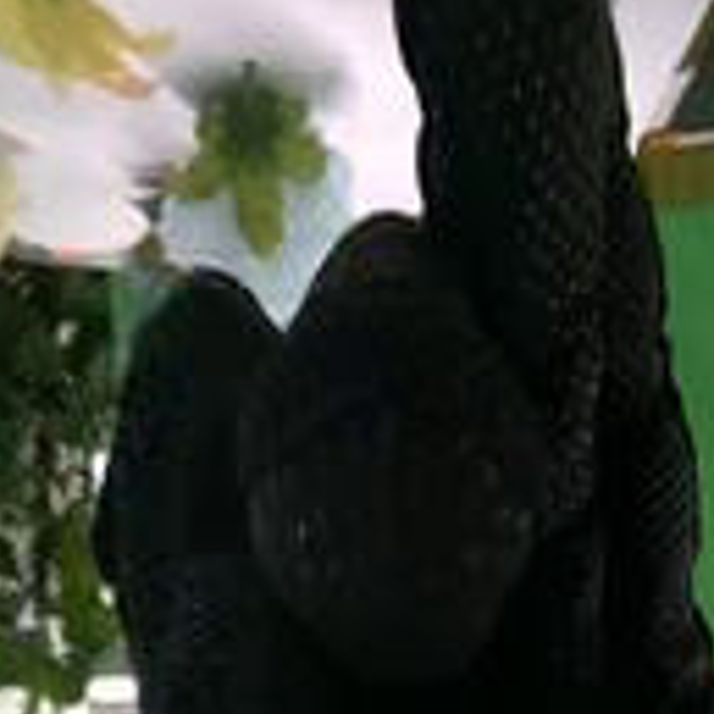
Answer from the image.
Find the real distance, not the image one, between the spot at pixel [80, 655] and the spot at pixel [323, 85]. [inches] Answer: about 117.9 inches
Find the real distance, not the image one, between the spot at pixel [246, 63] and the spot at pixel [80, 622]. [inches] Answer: about 116.3 inches
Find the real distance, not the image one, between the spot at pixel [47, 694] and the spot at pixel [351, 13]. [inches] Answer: about 120.4 inches
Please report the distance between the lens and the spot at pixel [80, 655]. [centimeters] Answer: about 283.7 centimeters
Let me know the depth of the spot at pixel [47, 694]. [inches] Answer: about 110.4 inches
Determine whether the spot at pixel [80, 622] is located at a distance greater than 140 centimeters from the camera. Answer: yes
